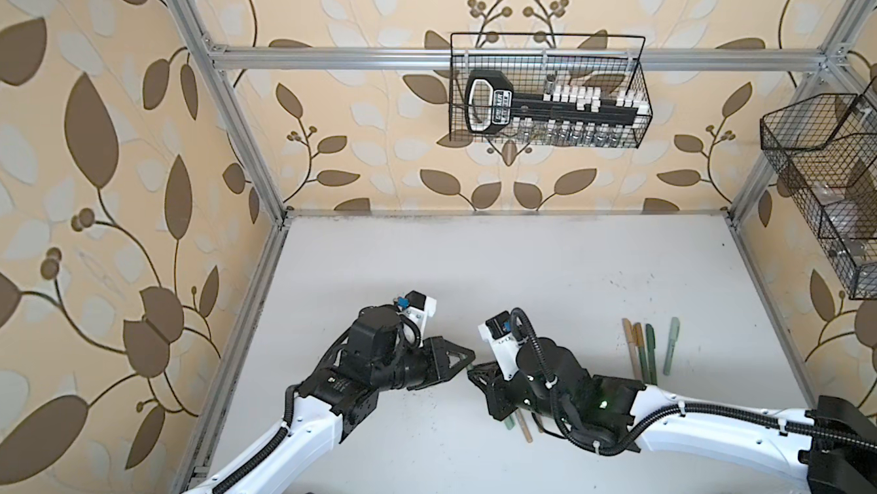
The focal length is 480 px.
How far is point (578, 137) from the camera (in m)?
0.908
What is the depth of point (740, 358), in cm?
97.9
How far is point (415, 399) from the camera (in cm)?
93.0
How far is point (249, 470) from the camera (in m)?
0.476
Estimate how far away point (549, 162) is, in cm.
115.7
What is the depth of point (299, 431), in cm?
53.3
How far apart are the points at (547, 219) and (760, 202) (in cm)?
52.7
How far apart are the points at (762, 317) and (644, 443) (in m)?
0.646
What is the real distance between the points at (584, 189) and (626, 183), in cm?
10.3
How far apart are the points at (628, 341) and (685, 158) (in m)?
0.470
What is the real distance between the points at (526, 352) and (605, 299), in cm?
50.6
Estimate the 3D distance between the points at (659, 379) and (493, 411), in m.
0.414
